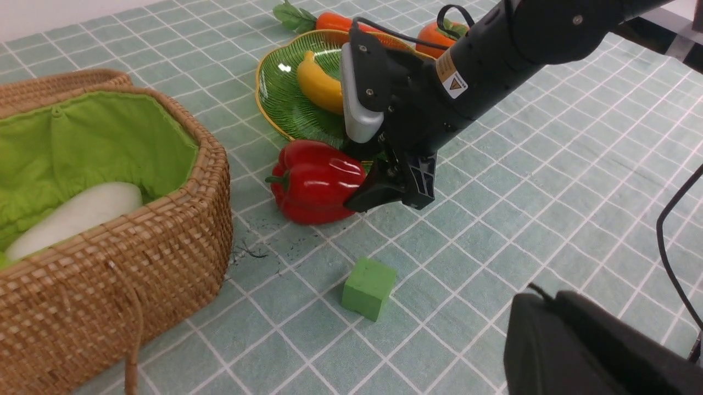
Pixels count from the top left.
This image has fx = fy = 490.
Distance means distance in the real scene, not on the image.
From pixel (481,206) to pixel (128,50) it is 52.6 centimeters.
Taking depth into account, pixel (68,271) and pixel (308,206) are 20.2 centimeters apart.
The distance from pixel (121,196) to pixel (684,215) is 61.0 centimeters.
